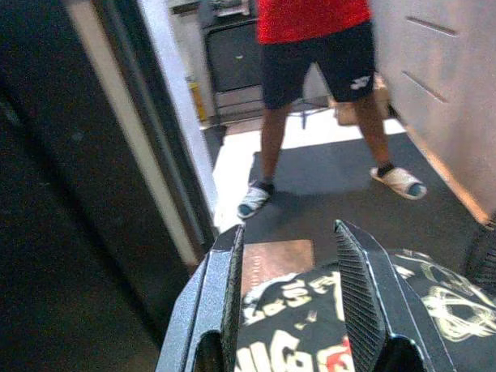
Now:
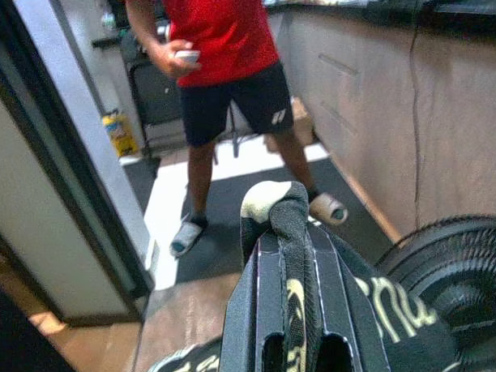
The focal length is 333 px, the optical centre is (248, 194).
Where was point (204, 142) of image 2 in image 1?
[281, 104]
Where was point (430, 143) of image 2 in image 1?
out of view
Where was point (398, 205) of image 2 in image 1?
[490, 181]
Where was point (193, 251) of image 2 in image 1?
[259, 215]
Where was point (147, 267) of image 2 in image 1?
[215, 225]
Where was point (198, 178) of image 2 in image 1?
[270, 142]
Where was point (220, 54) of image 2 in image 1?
[307, 9]
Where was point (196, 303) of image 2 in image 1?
[262, 263]
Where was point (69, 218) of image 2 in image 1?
[153, 165]
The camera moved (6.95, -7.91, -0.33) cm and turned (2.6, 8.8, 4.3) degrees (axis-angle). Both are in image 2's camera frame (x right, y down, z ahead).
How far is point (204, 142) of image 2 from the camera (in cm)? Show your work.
Match in image 1: (281, 104)
Lens distortion: small
Without the rotation = (281, 104) rotated by (-2.6, -8.8, -4.3) degrees = (223, 120)
Disparity in y = 120 - 142 = -22 px
Pixels from centre = 120 - 194 = -74 px
Depth = (focal length × move down - pixels from centre × move ahead) / disparity = (333 × (-7.91) - (-74) × (-0.33)) / (-22) = (-2634.03 - 24.42) / (-22) = -2658.45 / (-22) = 120.8 cm
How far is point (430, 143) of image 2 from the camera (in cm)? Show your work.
Match in image 1: out of view, so can't triangulate
Depth by eye ≈ 87.4 cm
